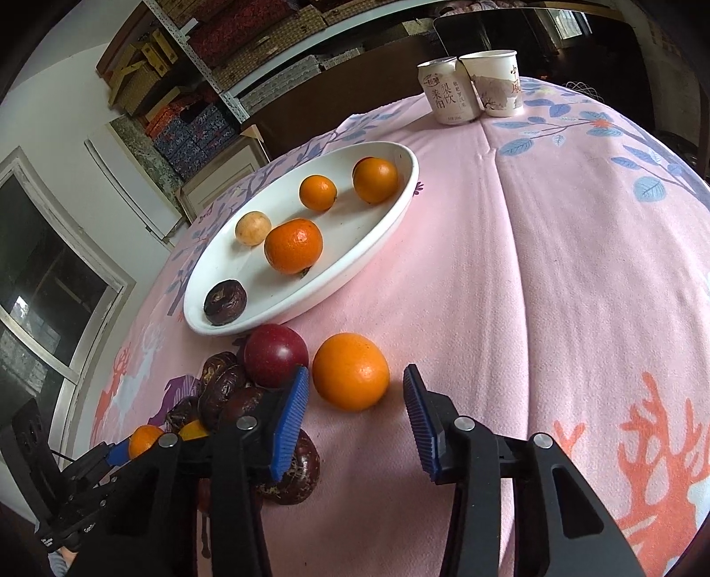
* **the loose orange near <350, 370> or the plate near <399, 208> nearer camera:** the loose orange
* **point <501, 280> or the drink can near <445, 93> nearer camera:** point <501, 280>
* **point <550, 287> or point <219, 101> nearer camera:** point <550, 287>
